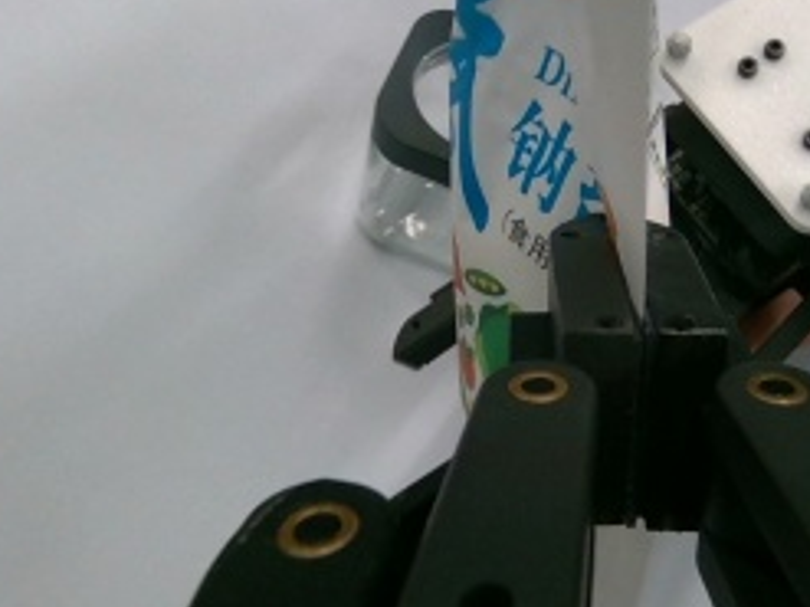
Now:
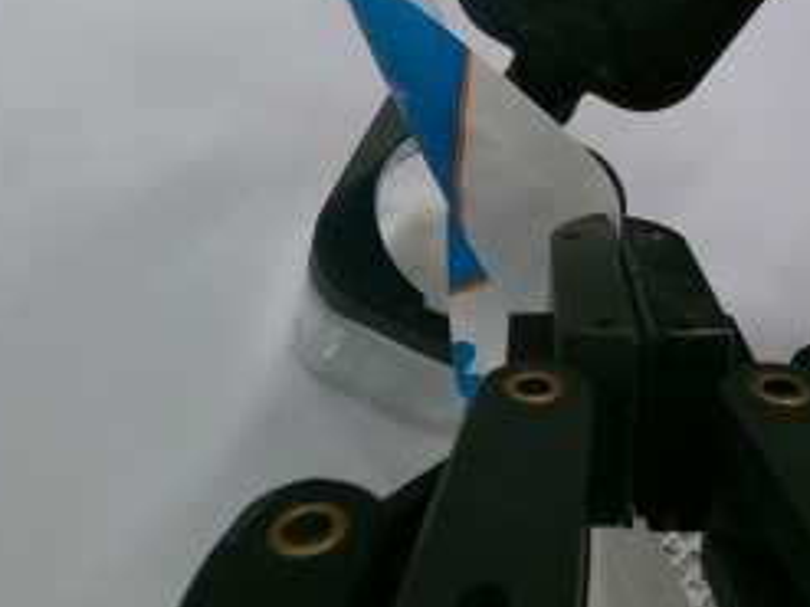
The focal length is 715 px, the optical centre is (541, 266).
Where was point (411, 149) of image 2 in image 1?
[433, 57]
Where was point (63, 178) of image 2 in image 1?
[184, 123]
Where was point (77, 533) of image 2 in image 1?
[226, 350]
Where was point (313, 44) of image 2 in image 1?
[348, 21]
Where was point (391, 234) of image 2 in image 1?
[426, 108]
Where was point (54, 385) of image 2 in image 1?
[197, 257]
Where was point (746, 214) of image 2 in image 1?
hidden
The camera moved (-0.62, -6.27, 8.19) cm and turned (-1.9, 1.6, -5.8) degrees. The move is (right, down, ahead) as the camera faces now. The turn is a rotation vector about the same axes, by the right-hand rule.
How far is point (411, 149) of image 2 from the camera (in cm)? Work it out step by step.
Same point in image 1: (433, 57)
Lens distortion: small
Without the rotation = (433, 57) rotated by (1.9, -1.6, 5.8) degrees = (435, 19)
Disparity in y = 19 - 149 = -130 px
Pixels from centre = 19 - 266 = -247 px
Depth = (focal length · move down - pixels from centre · move ahead) / disparity = (715 · (-6.27) - (-247) · 8.19) / (-130) = (-4483.05 - (-2022.93)) / (-130) = -2460.12 / (-130) = 18.9 cm
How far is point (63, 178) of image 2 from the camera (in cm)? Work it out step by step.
Same point in image 1: (184, 123)
Lens distortion: small
Without the rotation = (184, 123) rotated by (1.9, -1.6, 5.8) degrees = (174, 59)
Disparity in y = 59 - 178 = -119 px
Pixels from centre = 59 - 266 = -207 px
Depth = (focal length · move down - pixels from centre · move ahead) / disparity = (715 · (-6.27) - (-207) · 8.19) / (-119) = (-4483.05 - (-1695.33)) / (-119) = -2787.72 / (-119) = 23.4 cm
